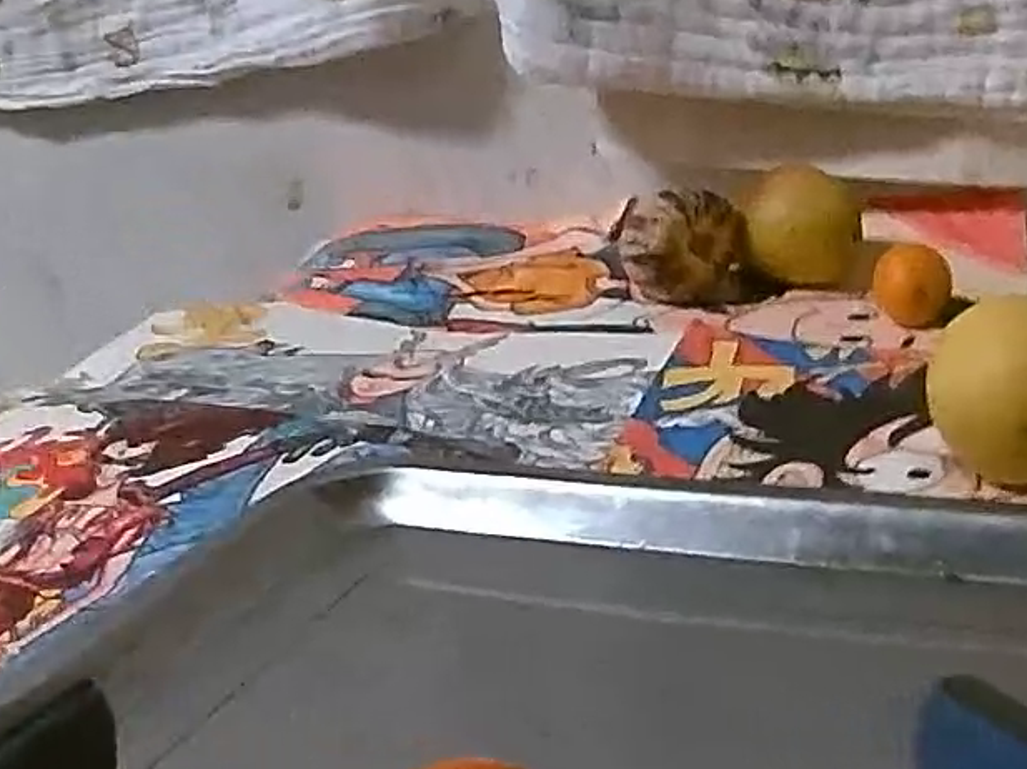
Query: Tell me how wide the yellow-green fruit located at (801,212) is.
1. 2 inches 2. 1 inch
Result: 1.
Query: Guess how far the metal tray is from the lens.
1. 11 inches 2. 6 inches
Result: 1.
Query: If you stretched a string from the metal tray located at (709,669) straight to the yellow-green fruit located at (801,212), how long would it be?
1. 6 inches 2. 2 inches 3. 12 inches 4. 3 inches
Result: 3.
